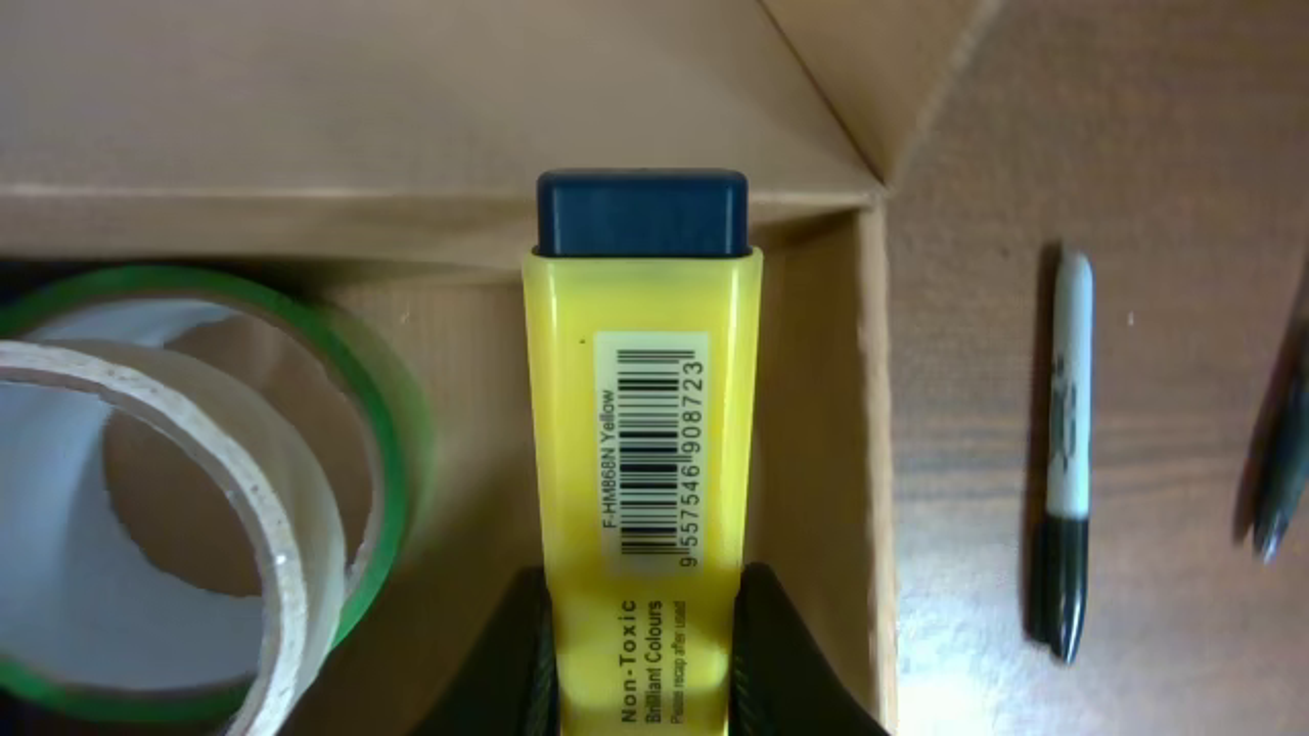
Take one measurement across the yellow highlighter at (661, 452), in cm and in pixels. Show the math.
Real span ≈ 2.4 cm
Edges: (536, 452), (747, 452)
Span in pixels = 747 - 536 = 211 px
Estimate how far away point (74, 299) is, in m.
0.126
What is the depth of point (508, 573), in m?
0.192
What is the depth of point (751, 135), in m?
0.114
